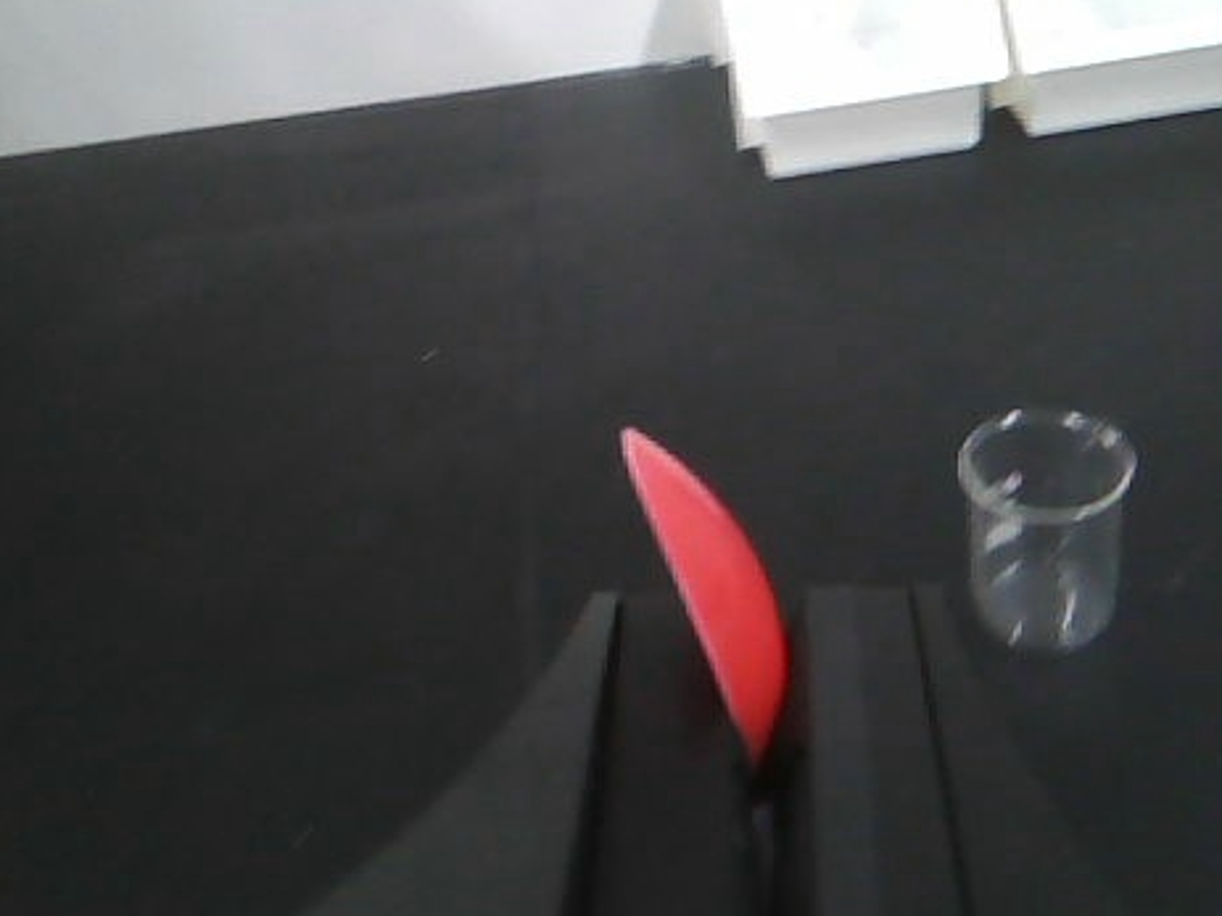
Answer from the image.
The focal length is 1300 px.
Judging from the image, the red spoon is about 25 millimeters long.
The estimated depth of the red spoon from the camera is 106 millimeters.
